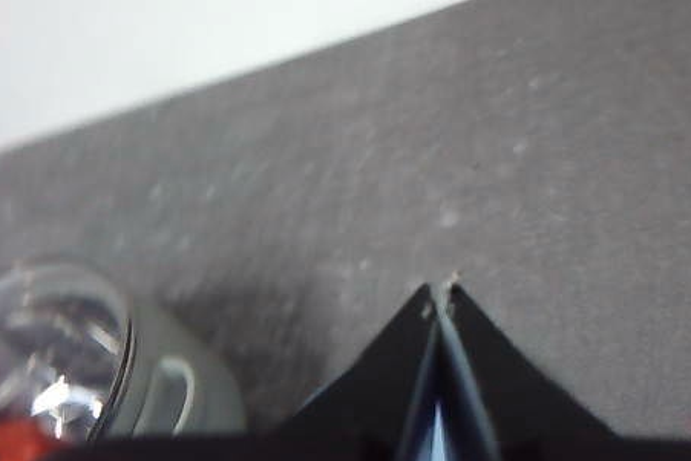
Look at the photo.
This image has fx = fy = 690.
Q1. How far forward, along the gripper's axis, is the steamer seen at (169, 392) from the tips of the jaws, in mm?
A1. 191

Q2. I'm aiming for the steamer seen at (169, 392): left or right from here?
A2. left

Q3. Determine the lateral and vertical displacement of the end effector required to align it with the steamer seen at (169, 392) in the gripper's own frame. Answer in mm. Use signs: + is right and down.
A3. [-146, 176]

